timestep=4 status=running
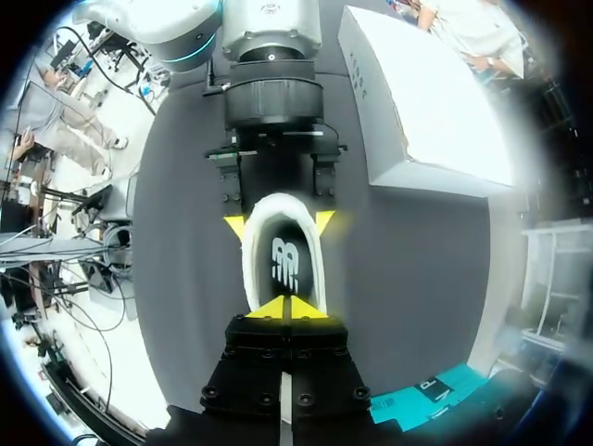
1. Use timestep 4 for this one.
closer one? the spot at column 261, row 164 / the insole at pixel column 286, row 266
insole at pixel column 286, row 266
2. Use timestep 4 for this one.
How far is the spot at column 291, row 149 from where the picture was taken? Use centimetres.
16.6
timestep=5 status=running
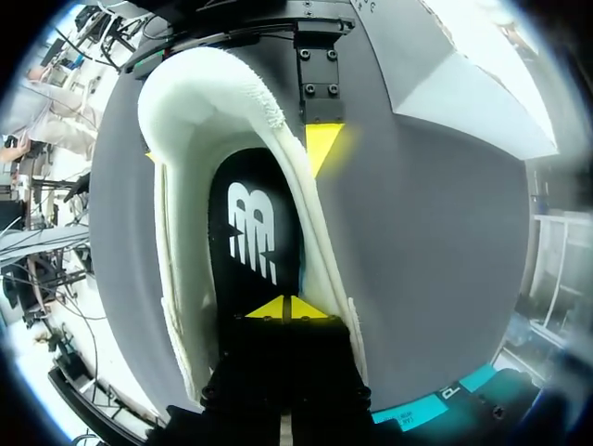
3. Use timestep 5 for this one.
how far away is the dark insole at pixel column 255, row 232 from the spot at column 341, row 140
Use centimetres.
10.1
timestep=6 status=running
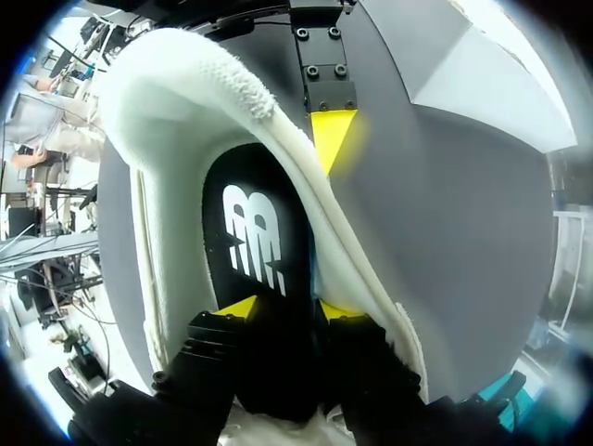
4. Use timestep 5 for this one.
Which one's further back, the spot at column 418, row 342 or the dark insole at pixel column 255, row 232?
spot at column 418, row 342
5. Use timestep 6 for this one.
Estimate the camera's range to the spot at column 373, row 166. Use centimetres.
12.2
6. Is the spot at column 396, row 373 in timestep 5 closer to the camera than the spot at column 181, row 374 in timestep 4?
Yes.
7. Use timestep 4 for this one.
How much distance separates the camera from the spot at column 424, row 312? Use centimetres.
24.1
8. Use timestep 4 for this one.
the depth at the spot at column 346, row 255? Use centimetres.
25.1
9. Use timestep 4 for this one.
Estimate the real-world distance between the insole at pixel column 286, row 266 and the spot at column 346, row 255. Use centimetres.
8.9
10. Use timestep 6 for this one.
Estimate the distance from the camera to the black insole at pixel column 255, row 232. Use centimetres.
11.3
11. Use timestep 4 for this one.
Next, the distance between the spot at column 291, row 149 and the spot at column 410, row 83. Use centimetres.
19.5
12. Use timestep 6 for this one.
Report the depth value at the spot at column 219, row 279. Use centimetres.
12.4
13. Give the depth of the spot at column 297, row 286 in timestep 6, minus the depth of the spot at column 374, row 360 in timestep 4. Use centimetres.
-12.8
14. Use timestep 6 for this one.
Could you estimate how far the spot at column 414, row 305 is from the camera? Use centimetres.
12.0
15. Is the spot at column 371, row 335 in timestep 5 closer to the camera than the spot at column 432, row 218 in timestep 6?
No.
